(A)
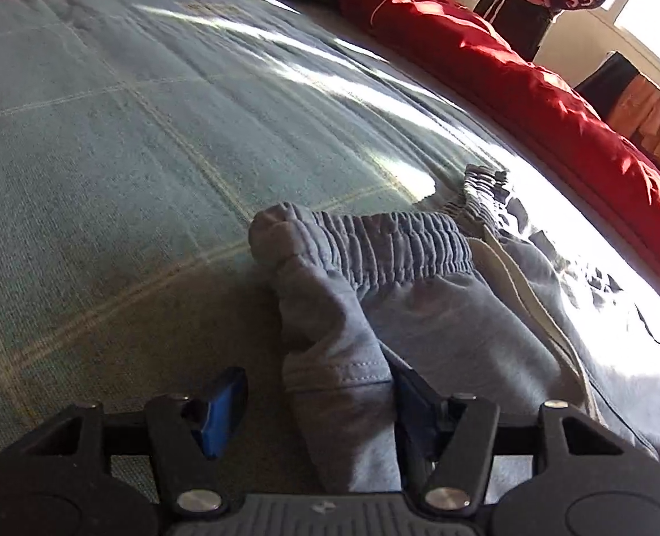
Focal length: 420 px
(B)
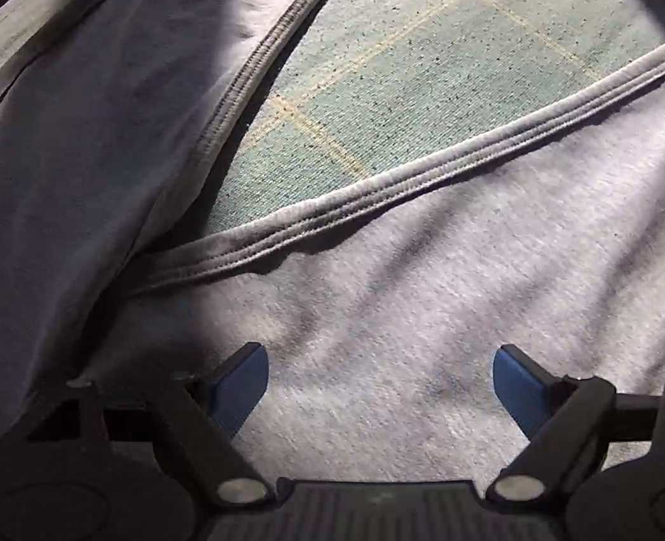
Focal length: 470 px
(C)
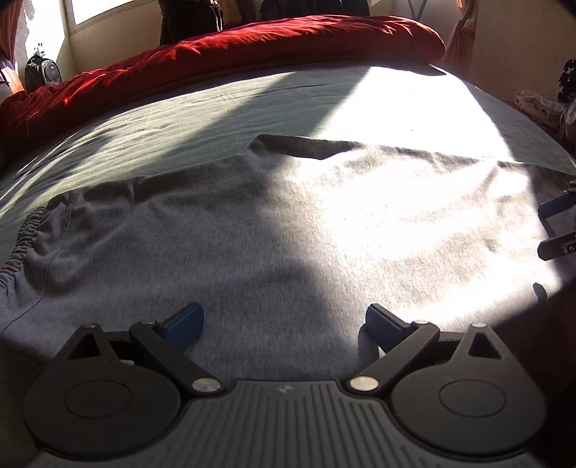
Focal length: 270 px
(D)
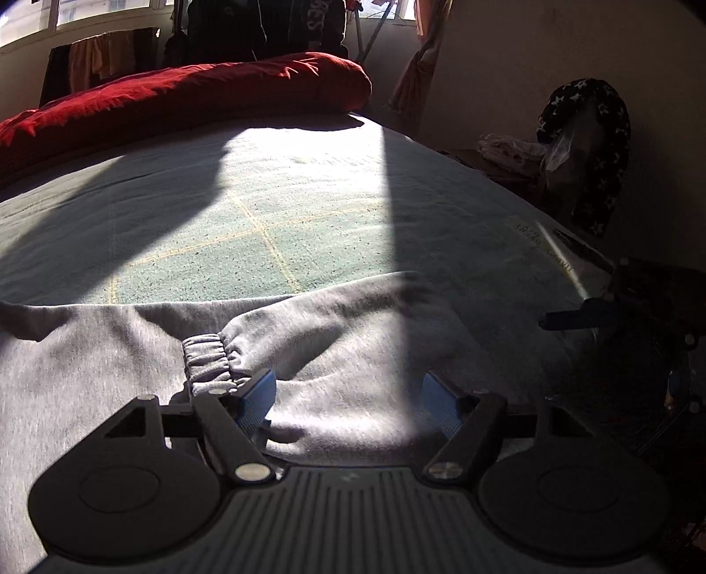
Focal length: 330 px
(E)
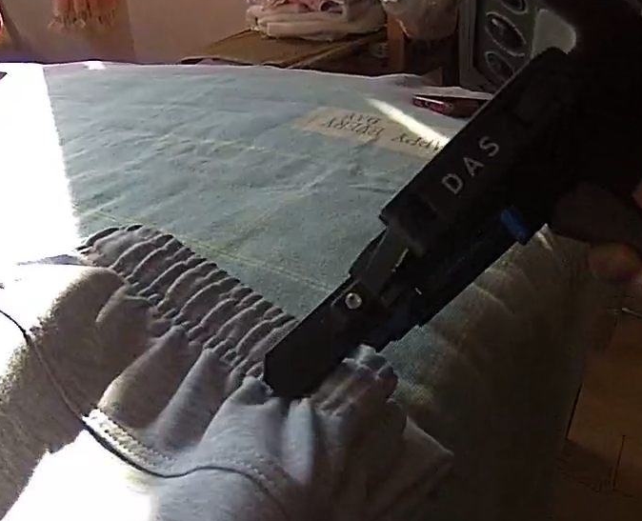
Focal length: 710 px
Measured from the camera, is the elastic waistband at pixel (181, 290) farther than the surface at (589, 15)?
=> Yep
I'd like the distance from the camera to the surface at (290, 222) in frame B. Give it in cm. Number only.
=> 20.3
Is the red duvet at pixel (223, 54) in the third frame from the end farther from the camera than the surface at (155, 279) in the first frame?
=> Yep
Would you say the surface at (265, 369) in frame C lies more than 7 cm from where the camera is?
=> Yep
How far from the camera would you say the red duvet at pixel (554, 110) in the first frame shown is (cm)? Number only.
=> 62.9
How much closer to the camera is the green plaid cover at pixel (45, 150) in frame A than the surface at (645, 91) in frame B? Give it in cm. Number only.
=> 4.1
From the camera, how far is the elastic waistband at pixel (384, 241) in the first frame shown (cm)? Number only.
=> 19.1
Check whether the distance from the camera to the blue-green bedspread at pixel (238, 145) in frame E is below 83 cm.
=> Yep
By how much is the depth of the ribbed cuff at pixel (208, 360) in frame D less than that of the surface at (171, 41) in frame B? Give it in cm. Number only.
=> 9.4
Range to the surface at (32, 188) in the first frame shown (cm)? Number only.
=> 16.7
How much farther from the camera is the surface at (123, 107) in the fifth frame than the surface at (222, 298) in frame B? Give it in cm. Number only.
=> 49.9
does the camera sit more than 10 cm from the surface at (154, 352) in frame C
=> Nope
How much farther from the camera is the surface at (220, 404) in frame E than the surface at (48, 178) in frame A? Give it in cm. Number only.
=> 5.3
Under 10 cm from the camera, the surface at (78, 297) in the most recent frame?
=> Nope
